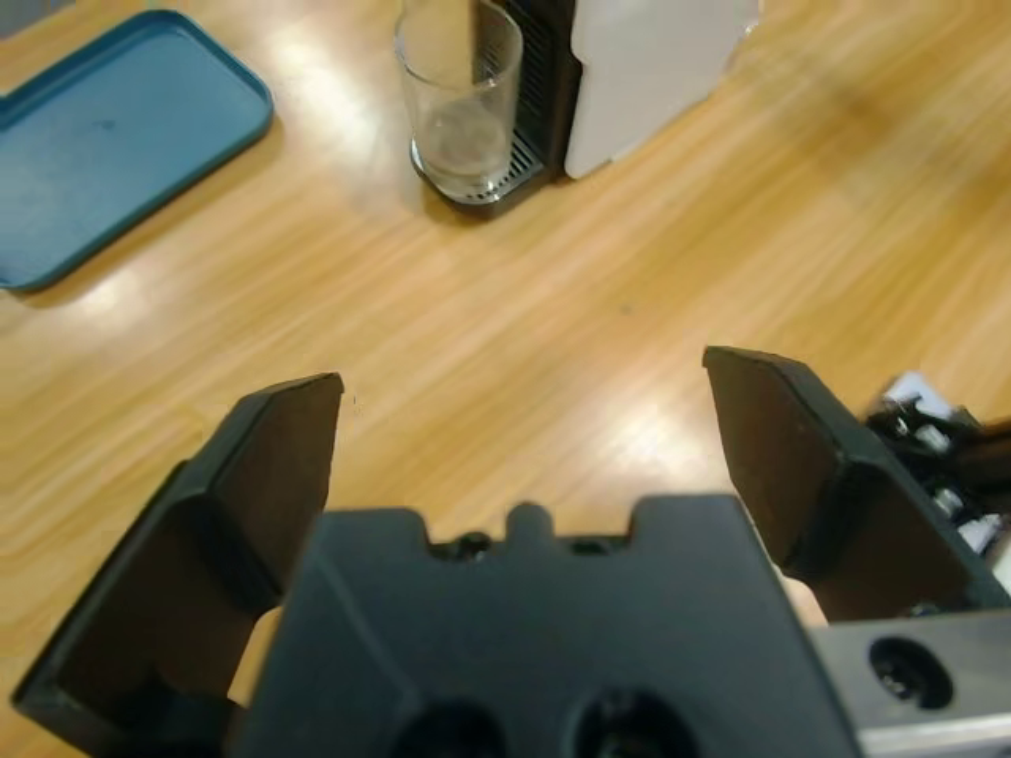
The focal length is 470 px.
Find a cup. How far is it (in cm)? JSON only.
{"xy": [458, 46], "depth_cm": 29.7}
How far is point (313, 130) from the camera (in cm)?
36.6
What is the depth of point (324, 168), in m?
0.36
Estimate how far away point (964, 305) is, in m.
0.37
